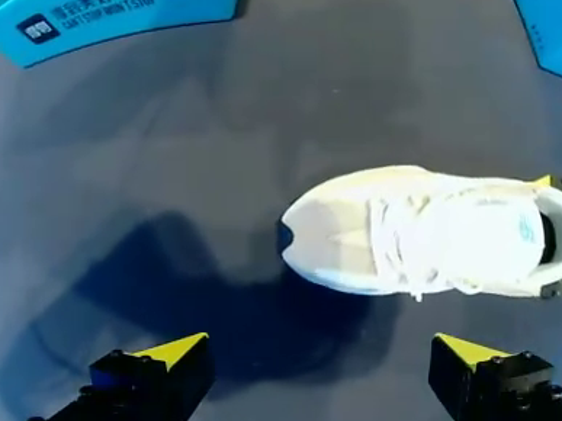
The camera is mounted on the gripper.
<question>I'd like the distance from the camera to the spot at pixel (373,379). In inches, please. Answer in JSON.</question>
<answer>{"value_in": 10.1}</answer>
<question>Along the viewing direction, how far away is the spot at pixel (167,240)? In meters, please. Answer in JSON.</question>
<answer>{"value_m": 0.280}</answer>
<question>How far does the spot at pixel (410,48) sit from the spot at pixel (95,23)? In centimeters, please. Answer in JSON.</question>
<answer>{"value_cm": 37.5}</answer>
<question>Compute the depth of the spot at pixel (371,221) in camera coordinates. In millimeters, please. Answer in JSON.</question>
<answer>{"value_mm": 201}</answer>
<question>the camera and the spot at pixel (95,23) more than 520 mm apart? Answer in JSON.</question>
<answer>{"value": false}</answer>
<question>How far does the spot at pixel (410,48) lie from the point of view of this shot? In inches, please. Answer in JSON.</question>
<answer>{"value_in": 11.3}</answer>
